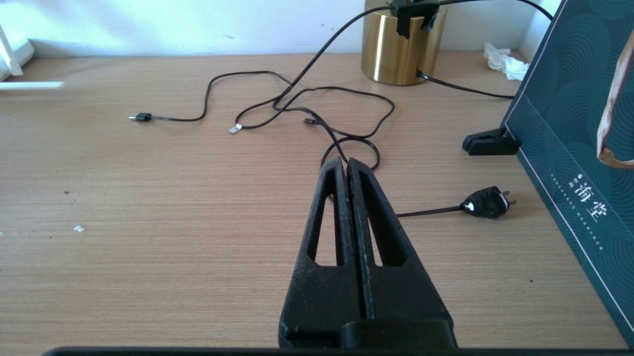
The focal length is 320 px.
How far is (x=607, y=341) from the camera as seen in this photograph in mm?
248

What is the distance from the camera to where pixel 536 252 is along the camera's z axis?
0.30 meters

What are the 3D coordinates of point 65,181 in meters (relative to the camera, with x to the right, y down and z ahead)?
(-0.300, 0.003, 0.370)

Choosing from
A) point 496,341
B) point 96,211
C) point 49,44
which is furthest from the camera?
point 49,44

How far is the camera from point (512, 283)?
28.1 centimetres

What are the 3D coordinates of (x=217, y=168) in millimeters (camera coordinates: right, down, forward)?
(-122, -13, 381)

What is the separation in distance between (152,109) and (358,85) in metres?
0.31

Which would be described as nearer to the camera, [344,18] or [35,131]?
[35,131]

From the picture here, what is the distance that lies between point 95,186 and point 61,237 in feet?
0.23

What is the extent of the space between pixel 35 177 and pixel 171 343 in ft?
0.95

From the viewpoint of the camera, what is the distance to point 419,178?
0.37m

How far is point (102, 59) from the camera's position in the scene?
57.0cm

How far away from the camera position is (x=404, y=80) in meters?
0.49

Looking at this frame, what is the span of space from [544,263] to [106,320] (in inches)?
15.38

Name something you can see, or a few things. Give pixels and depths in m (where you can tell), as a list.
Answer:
- bare table (148,207): 0.343 m
- loose black cords (317,106)

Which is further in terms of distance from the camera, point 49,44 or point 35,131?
point 49,44

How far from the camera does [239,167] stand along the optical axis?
0.38m

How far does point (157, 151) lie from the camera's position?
40.3cm
